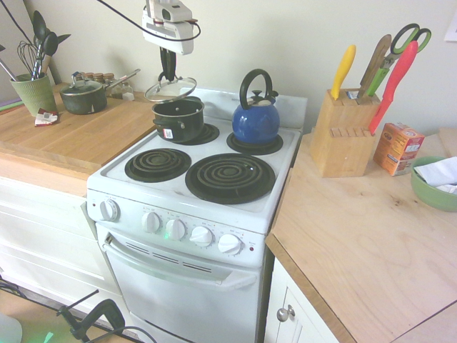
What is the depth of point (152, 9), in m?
0.69
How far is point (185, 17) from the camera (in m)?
0.69
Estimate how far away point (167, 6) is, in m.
0.68
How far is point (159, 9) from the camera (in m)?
0.68
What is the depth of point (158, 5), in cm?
68.0
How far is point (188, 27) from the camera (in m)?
0.70
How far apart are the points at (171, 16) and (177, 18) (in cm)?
1.6
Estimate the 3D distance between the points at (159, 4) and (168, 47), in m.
0.10
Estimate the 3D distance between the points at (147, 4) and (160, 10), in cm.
4.5
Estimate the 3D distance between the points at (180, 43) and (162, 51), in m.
0.11
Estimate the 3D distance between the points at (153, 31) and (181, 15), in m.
0.14
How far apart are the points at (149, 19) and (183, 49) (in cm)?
15.5
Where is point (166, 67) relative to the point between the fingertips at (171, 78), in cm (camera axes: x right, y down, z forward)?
-0.9, -2.5, -2.8
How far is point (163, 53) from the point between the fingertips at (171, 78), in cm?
7.4
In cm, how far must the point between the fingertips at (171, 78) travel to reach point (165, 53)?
7.6
